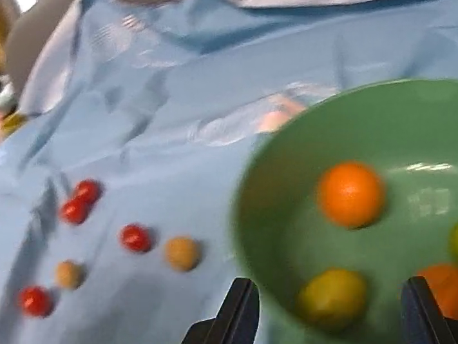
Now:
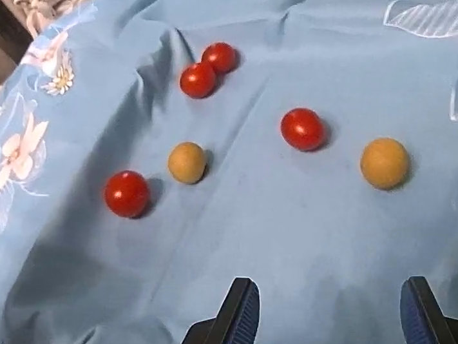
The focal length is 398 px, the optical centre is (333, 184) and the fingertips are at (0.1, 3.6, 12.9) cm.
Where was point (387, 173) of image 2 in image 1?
[184, 261]
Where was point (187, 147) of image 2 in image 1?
[66, 264]
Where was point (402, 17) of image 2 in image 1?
[204, 133]
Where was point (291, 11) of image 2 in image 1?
[129, 145]
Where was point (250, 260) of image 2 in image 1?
[111, 335]
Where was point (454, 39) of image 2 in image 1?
[240, 142]
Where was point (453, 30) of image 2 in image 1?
[238, 135]
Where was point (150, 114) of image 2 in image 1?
[46, 241]
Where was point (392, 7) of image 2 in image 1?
[196, 126]
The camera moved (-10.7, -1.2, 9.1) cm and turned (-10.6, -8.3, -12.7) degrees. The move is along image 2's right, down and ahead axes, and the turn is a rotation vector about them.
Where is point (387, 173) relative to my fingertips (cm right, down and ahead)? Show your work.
Same point in image 1: (184, 261)
Lens distortion: too large to triangulate
Depth ≈ 20.9 cm
Right of the camera = (x − centre x) × depth ÷ focal length = (387 − 333) × 20.9 ÷ 398 = 2.8 cm
Down from the camera = (y − centre y) × depth ÷ focal length = (173 − 184) × 20.9 ÷ 398 = -0.6 cm
Offset = (right, down, depth) − fingertips = (2.8, -0.6, 20.9) − (0.1, 3.6, 12.9) = (2.7, -4.2, 8.0) cm
Would closing now pinch that exact spot? no
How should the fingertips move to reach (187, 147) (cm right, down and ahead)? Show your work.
Same point in image 1: (66, 264)
Lens distortion: too large to triangulate
Depth ≈ 24.0 cm
Right of the camera ≈ -9.2 cm
Down from the camera ≈ -2.4 cm
Offset = (right, down, depth) − fingertips = (-9.2, -2.4, 24.0) − (0.1, 3.6, 12.9) = (-9.3, -6.0, 11.1) cm
Would closing now pinch that exact spot? no
